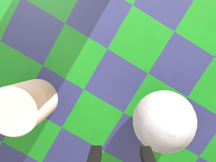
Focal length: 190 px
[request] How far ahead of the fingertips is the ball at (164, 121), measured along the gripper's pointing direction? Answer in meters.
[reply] 0.015 m
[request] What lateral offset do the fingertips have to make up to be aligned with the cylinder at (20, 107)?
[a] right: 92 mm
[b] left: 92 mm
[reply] b
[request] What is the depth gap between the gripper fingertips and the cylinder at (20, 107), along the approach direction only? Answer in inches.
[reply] 0.6 in
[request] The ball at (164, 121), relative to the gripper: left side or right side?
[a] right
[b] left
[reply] a
